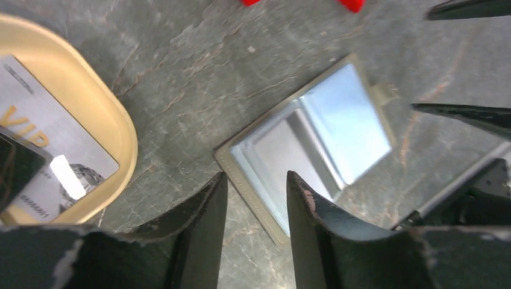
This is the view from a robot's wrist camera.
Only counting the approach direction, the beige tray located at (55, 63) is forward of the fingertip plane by 2.1 inches.
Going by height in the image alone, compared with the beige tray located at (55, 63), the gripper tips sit lower.
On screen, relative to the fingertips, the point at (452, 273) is lower.
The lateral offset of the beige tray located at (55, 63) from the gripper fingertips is 4.6 inches left.
